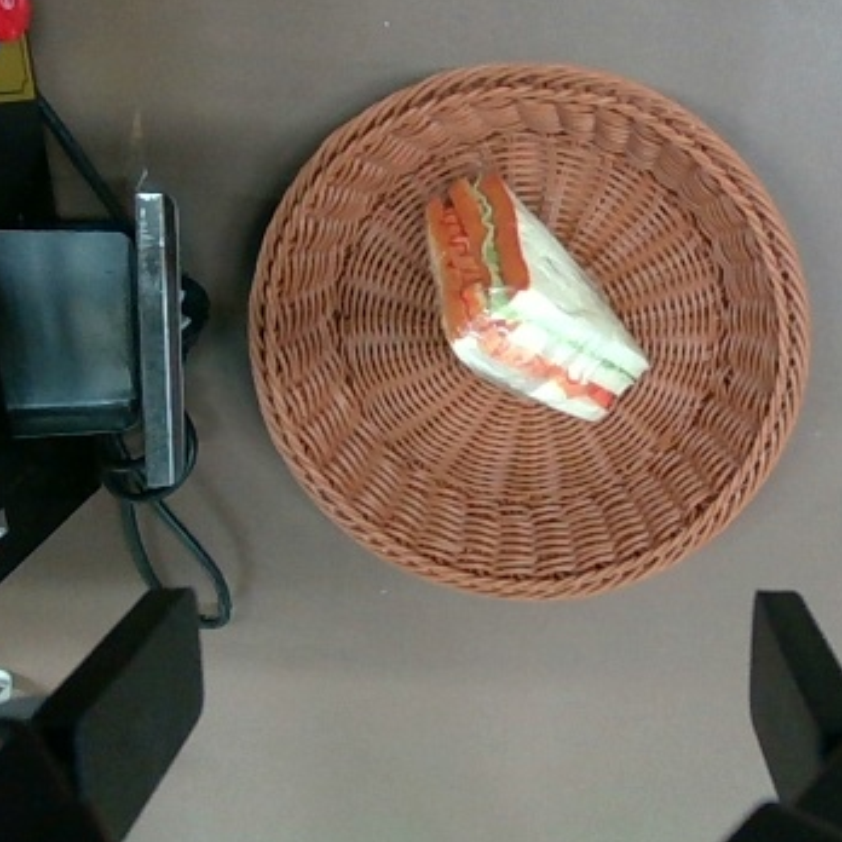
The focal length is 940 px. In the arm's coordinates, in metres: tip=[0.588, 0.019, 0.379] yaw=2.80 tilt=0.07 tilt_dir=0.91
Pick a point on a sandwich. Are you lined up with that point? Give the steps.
Sandwich: at (528, 298)
Where the gripper would land: (534, 293)
Gap right in the image ~ -0.002 m
Gap up in the image ~ -0.003 m
Image right, in the arm's axes = (cos(yaw), sin(yaw)) = (cos(2.80), sin(2.80)) = (-0.942, 0.335)
Image up, in the arm's axes = (-sin(yaw), cos(yaw)) = (-0.335, -0.942)
Move = gap right * image right + gap up * image up = -0.002 * (-0.942, 0.335) + (-0.003) * (-0.335, -0.942) = (0.003, 0.002) m
New position = tip + move = (0.588, 0.019) + (0.003, 0.002) = (0.591, 0.021) m
Length of the move = sqrt(0.003**2 + 0.002**2) = 0.004 m
Lined up (within 0.02 m)? 0.004 < 0.02, so yes
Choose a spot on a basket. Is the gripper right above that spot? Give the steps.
Basket: at (318, 439)
Where the gripper would land: (534, 293)
Gap right in the image ~ -0.125 m
Gap up in the image ~ -0.105 m
Image right, in the arm's axes = (cos(yaw), sin(yaw)) = (cos(2.80), sin(2.80)) = (-0.942, 0.335)
Image up, in the arm's axes = (-sin(yaw), cos(yaw)) = (-0.335, -0.942)
Move = gap right * image right + gap up * image up = -0.125 * (-0.942, 0.335) + (-0.105) * (-0.335, -0.942) = (0.153, 0.057) m
New position = tip + move = (0.588, 0.019) + (0.153, 0.057) = (0.741, 0.076) m
Length of the move = sqrt(0.153**2 + 0.057**2) = 0.163 m
Lined up (within 0.02 m)? 0.163 >= 0.02, so no
